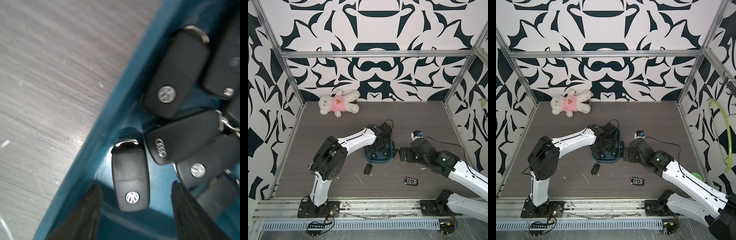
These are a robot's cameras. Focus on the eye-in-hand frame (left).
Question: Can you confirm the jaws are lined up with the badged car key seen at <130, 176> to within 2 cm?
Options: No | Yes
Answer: Yes

